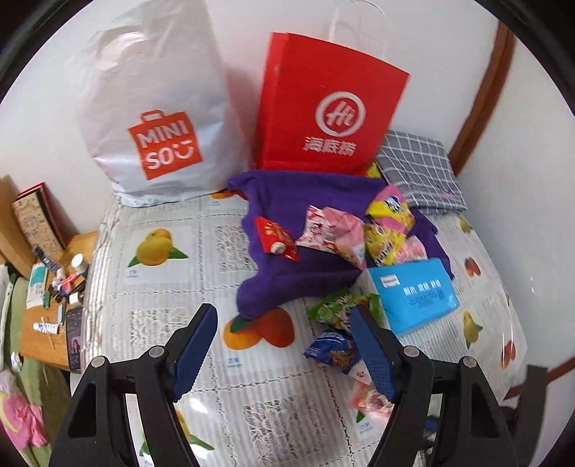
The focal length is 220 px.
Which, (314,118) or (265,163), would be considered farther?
(265,163)

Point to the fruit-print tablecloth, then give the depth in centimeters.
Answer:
(161, 287), 24.6 centimeters

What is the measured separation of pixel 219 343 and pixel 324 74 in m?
0.377

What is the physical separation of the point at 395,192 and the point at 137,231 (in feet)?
1.490

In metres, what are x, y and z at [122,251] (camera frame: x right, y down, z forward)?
(-0.235, 0.003, 0.260)

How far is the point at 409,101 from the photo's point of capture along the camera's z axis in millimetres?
411

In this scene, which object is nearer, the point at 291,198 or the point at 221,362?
the point at 221,362

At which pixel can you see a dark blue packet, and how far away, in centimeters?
(334, 349), 21.2 centimeters

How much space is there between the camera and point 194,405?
17.6 cm

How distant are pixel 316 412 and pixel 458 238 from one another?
516 millimetres

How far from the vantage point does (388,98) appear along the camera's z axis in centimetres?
27.9

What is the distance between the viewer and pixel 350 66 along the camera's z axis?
8.95 inches

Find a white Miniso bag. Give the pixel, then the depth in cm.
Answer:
[153, 107], 18.8 cm

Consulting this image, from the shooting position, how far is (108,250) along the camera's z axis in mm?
257

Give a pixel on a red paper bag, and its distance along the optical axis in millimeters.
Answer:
[326,107], 286 millimeters

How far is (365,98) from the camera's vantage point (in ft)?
0.912

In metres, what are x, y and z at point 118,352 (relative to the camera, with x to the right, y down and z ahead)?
(-0.195, 0.122, 0.184)

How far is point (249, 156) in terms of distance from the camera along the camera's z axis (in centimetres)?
36.5

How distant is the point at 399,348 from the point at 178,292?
0.815 ft

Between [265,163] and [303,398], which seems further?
[265,163]

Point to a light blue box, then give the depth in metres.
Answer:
(413,291), 0.238 metres

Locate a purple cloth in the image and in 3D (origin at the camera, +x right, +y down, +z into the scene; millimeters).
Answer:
(287, 215), at (6, -54, 353)

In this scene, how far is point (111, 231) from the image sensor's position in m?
0.275
